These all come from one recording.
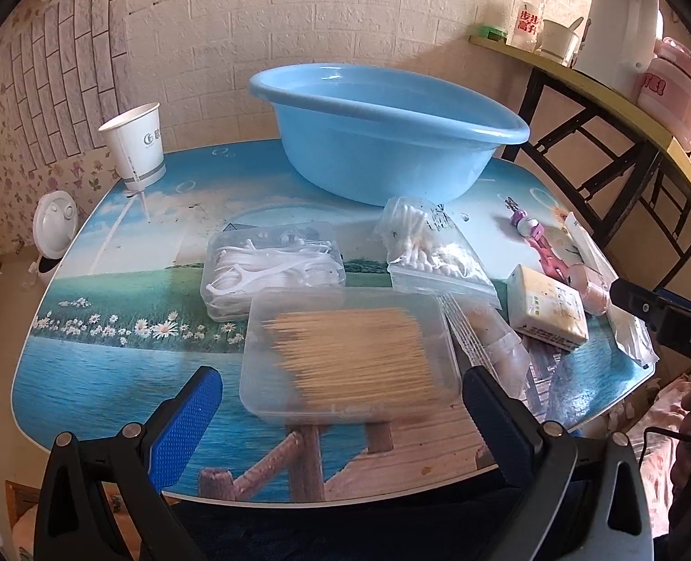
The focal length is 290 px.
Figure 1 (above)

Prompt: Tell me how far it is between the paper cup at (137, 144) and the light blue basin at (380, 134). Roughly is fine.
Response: roughly 24 centimeters

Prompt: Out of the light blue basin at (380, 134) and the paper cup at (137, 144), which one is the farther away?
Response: the paper cup

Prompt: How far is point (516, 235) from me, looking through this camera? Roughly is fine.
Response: roughly 23 centimeters

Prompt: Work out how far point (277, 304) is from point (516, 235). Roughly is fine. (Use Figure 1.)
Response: roughly 22 centimeters

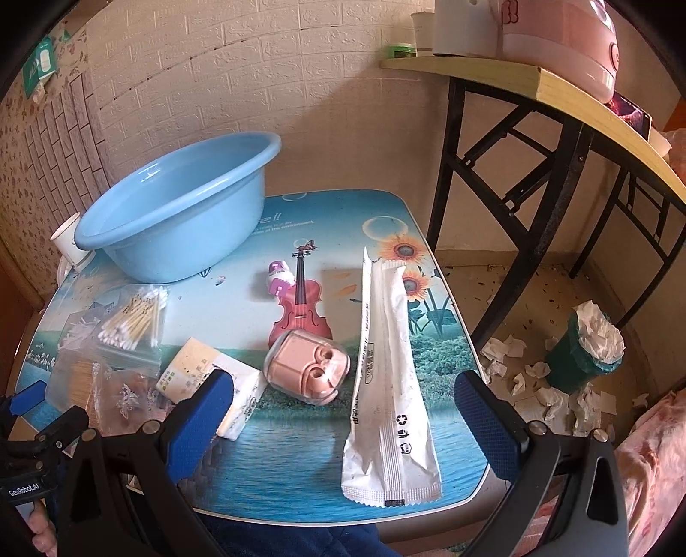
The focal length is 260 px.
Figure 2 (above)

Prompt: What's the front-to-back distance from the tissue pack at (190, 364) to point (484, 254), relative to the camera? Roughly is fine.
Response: roughly 82 centimeters

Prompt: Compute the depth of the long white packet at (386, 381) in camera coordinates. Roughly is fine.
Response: roughly 14 centimeters

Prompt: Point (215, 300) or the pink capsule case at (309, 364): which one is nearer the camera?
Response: the pink capsule case at (309, 364)

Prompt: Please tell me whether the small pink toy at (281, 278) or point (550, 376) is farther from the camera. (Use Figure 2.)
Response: point (550, 376)

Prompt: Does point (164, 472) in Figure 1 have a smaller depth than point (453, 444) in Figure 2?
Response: yes

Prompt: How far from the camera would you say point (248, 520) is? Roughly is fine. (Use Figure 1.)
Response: roughly 9 centimeters

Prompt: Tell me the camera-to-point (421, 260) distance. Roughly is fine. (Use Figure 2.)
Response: roughly 24 centimeters

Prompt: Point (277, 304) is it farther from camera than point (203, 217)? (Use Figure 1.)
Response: no

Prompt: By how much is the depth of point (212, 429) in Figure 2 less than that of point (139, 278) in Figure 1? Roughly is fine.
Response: 9 centimeters

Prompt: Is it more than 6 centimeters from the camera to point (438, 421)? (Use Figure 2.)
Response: yes

